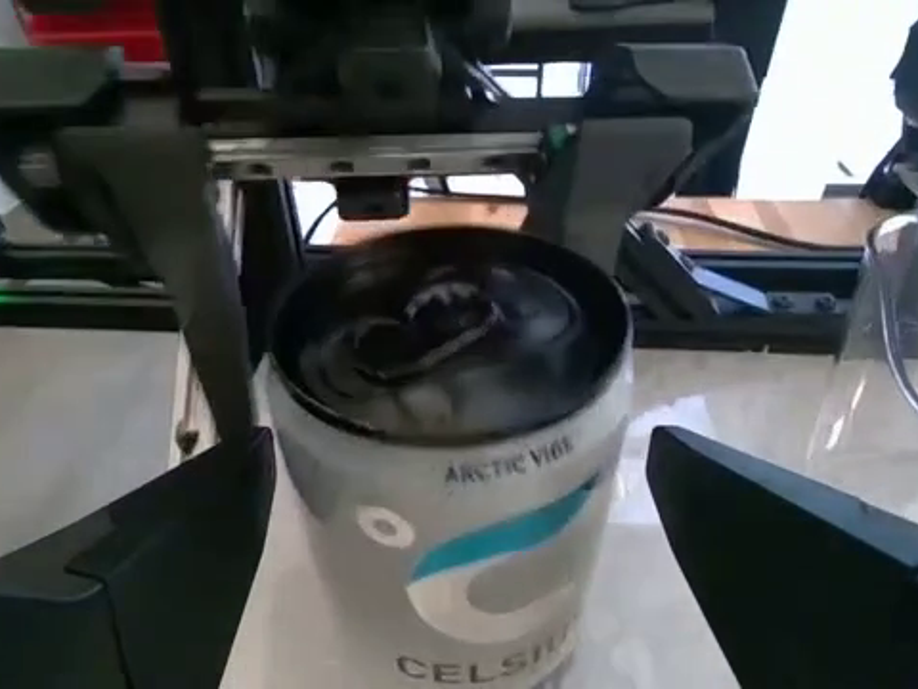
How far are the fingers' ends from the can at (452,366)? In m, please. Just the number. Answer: 0.017
